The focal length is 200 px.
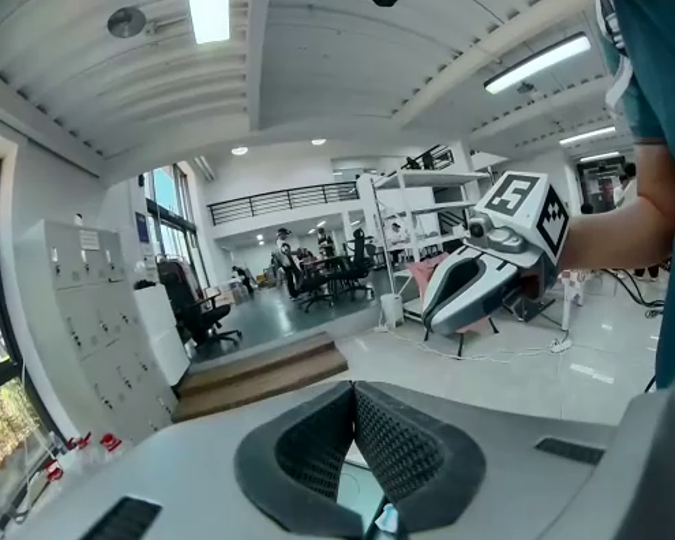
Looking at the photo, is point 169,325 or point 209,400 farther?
point 169,325

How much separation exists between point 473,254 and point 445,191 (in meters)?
8.736

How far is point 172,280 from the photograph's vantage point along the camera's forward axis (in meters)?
2.788

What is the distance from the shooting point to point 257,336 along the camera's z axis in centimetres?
309.3

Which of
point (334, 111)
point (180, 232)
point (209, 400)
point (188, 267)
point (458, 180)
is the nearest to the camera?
point (209, 400)

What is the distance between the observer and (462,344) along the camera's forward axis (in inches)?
75.19

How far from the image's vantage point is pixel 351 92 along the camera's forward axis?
7.537 ft

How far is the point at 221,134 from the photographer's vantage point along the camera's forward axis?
2264 mm

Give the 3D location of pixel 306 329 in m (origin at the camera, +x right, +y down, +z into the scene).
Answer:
(-0.477, 0.890, 2.998)

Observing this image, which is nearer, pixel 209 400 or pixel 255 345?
pixel 209 400

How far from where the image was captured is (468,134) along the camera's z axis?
12.295ft

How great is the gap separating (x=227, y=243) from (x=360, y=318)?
7.287m

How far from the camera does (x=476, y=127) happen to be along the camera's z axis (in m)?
3.482

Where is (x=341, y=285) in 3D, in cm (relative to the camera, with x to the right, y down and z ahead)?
(9.5, 37.2, 485.9)

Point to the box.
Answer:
(362,488)

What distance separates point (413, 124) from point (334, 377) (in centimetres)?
430.3

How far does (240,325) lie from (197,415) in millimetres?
2214

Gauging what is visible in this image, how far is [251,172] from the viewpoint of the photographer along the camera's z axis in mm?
7803
